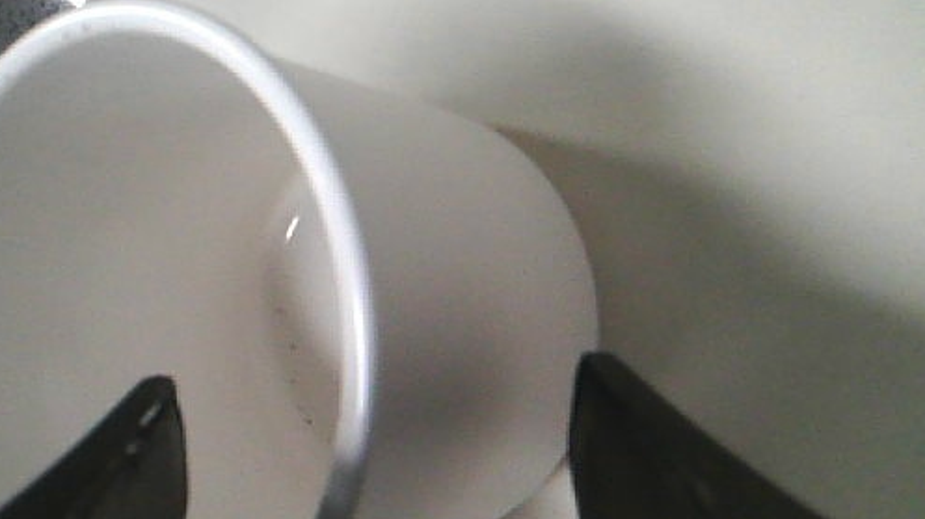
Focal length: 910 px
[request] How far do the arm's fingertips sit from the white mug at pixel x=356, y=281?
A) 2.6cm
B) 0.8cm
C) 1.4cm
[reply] A) 2.6cm
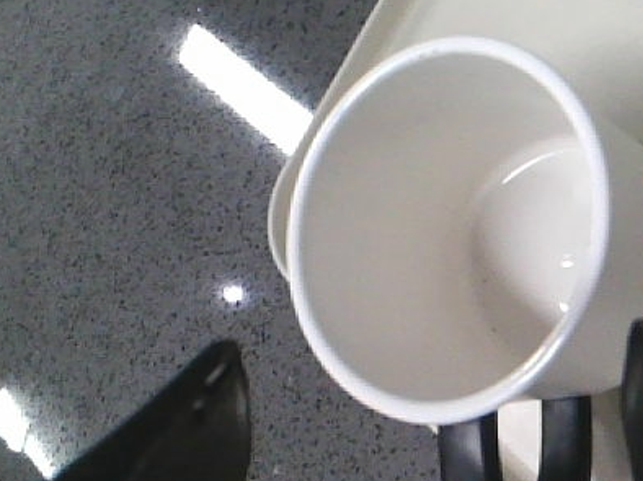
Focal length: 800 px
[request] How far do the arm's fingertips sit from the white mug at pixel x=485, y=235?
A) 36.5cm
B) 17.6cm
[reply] B) 17.6cm
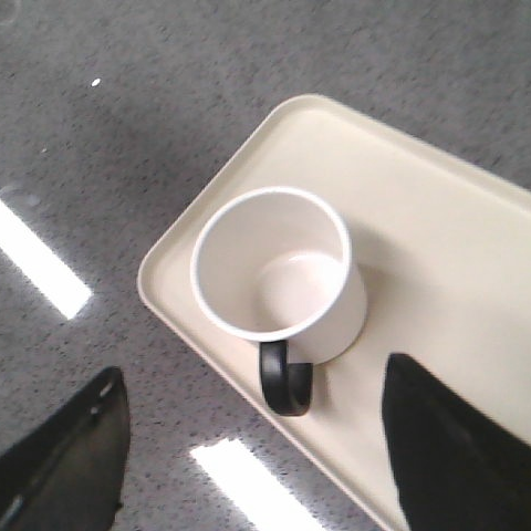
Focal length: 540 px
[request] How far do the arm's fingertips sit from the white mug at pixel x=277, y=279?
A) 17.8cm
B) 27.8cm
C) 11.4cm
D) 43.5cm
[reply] B) 27.8cm
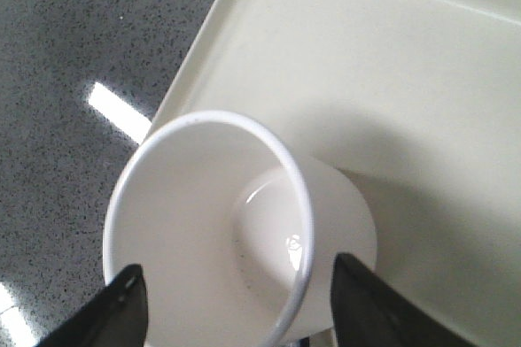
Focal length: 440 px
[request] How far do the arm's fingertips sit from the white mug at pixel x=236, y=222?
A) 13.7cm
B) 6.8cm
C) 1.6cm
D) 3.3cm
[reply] A) 13.7cm
